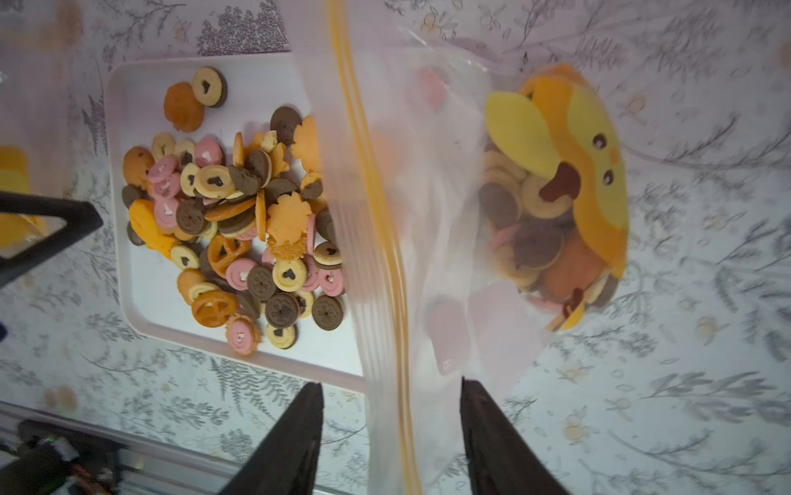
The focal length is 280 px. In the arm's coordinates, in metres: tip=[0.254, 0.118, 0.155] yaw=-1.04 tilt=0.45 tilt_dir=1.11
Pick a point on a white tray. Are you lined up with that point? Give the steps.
White tray: at (265, 83)
Where the gripper would land: (435, 289)
Offset right in the image: about -0.156 m
Offset up in the image: about 0.168 m
Image right, in the arm's axes = (cos(yaw), sin(yaw)) = (cos(-1.04), sin(-1.04)) = (0.506, -0.862)
Image up, in the arm's axes = (-sin(yaw), cos(yaw)) = (0.862, 0.506)
Move = offset right * image right + offset up * image up = -0.156 * (0.506, -0.862) + 0.168 * (0.862, 0.506) = (0.066, 0.219) m
Target = tip + move = (0.254, 0.118) + (0.066, 0.219) = (0.320, 0.337) m
Distance to move = sqrt(0.066^2 + 0.219^2) = 0.229 m
Lined up (within 0.02 m)? 0.229 >= 0.02, so no
